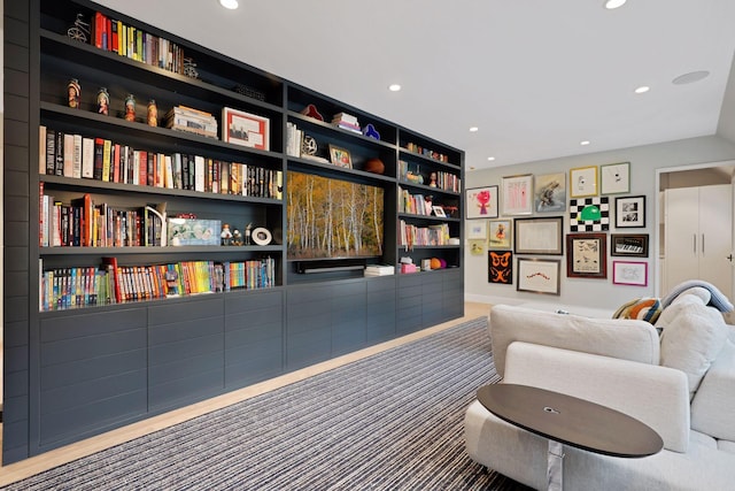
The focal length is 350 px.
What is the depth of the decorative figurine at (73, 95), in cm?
211.7
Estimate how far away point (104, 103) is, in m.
2.213
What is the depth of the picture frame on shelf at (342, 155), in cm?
370.5
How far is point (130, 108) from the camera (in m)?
2.323
